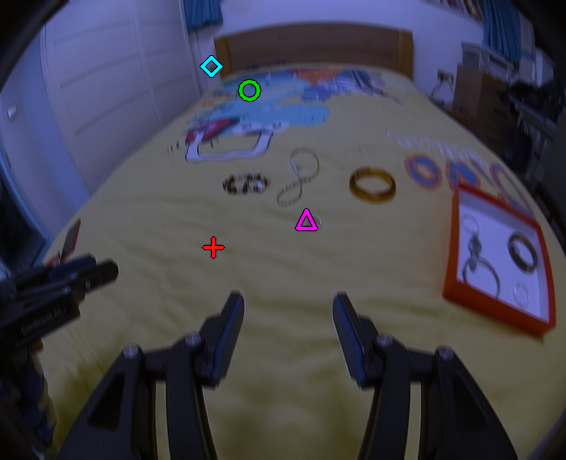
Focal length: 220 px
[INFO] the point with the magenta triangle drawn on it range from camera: 29.1cm.
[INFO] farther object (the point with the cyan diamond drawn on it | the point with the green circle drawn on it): The point with the cyan diamond drawn on it.
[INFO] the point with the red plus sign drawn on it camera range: 28.1cm.
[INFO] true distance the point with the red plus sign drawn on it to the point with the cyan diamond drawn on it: 200.3cm.
